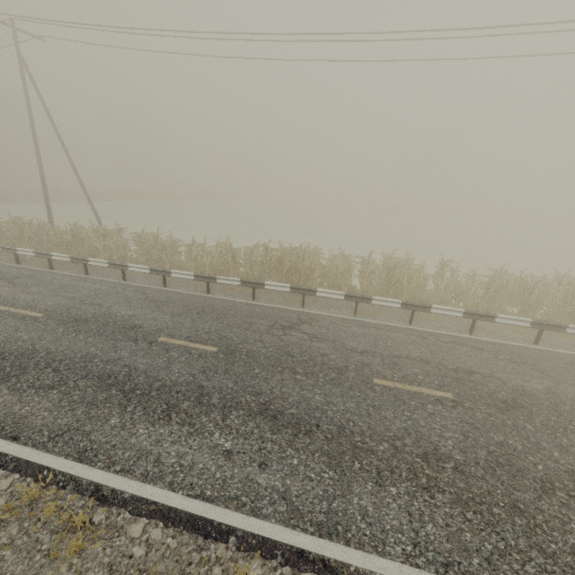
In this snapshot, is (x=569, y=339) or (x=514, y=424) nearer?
(x=514, y=424)

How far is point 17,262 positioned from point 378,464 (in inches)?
690

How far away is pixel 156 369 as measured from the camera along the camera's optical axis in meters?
6.84

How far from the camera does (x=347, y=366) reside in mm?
7434

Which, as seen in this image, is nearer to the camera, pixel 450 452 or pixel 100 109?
pixel 450 452

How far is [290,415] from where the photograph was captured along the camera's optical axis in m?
5.79

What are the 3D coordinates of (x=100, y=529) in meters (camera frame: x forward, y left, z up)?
(3.97, 2.59, -3.34)

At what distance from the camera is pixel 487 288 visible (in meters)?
11.6

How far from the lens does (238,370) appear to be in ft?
22.9

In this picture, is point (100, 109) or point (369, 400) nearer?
point (369, 400)

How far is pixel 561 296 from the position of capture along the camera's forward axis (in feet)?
35.3

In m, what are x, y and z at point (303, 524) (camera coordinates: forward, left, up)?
(4.05, -0.22, -3.33)

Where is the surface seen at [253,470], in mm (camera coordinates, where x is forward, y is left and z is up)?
(4711, 552, -2996)

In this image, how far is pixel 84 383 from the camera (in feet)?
20.7

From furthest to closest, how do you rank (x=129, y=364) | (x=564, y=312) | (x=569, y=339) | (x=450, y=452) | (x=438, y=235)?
(x=438, y=235) > (x=564, y=312) > (x=569, y=339) > (x=129, y=364) > (x=450, y=452)

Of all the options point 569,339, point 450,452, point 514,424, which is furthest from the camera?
point 569,339

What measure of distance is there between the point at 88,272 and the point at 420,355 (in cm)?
1448

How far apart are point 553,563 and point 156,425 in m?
6.26

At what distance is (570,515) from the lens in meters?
4.33

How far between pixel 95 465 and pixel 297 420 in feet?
11.4
